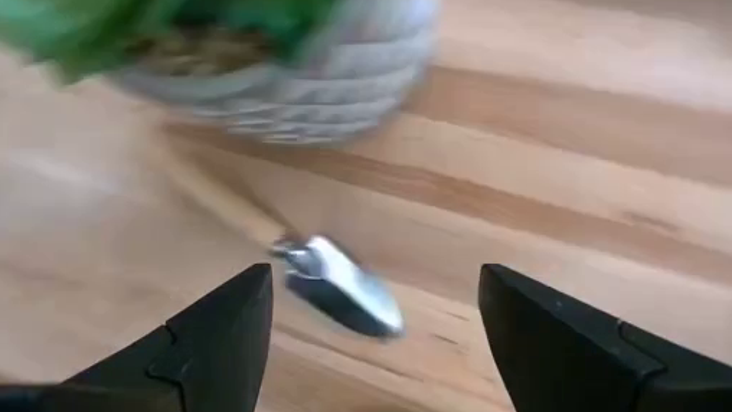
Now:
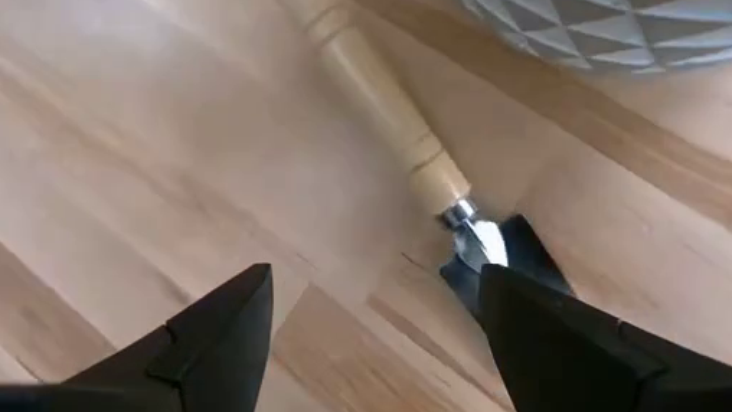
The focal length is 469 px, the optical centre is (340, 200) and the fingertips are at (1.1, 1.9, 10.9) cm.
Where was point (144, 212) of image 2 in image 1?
[102, 311]
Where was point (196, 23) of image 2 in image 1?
[105, 182]
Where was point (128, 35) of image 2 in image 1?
[65, 202]
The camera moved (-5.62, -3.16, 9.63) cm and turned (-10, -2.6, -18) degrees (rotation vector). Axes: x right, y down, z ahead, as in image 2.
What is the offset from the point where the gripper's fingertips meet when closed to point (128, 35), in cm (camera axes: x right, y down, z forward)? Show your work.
In image 1: (65, 202)
Lens distortion: small, but the shift is too small to rely on once the turn is undone
Depth ≈ 19.2 cm
Right of the camera = (x - centre x) * depth / focal length = (128 - 340) * 19.2 / 469 = -8.7 cm
Down from the camera = (y - centre y) * depth / focal length = (35 - 200) * 19.2 / 469 = -6.8 cm
Offset = (right, down, depth) - fingertips = (-8.7, -6.8, 19.2) - (1.1, 1.9, 10.9) = (-9.8, -8.7, 8.3) cm
Would closing now pinch that exact spot? no
